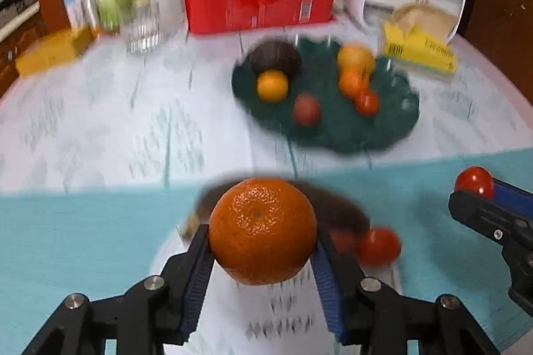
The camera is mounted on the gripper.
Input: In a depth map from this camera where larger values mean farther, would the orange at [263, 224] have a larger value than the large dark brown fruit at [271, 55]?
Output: no
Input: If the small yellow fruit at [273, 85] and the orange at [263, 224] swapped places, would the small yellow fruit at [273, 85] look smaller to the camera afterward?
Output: no
